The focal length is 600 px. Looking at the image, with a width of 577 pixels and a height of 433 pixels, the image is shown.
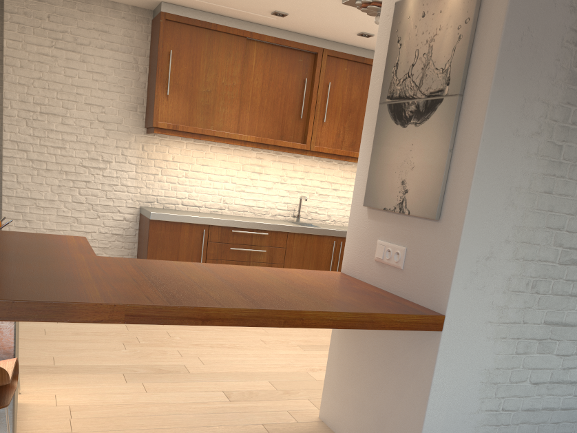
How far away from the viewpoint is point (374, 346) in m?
3.09

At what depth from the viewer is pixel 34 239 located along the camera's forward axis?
10.7 feet

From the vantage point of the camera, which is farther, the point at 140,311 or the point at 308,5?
the point at 308,5

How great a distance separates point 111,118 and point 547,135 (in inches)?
183

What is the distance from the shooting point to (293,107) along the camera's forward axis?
6606 millimetres

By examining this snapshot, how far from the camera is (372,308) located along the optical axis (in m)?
2.54

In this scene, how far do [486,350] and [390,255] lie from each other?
670mm

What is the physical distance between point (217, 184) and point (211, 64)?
4.08 ft

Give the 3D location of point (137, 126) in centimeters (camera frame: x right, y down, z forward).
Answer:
(-154, -90, 638)

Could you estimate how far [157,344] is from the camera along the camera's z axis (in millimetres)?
4651

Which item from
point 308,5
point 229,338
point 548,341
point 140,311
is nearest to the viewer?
point 140,311

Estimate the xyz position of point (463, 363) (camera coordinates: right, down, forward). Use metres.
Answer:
(0.79, 0.66, 2.67)

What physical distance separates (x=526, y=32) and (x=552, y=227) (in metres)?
0.83

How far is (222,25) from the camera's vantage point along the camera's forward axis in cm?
616

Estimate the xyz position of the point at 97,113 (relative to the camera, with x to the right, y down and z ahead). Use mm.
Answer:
(-1899, -997, 6227)

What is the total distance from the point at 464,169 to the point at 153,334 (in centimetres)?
318

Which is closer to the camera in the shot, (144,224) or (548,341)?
(548,341)

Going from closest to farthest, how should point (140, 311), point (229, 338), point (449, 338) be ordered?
point (140, 311) < point (449, 338) < point (229, 338)

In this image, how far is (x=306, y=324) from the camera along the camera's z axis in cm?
234

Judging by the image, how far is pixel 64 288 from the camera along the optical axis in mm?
2187

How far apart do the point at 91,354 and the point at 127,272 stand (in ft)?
6.17

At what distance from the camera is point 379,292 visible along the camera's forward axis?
296 cm

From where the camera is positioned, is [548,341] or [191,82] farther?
[191,82]
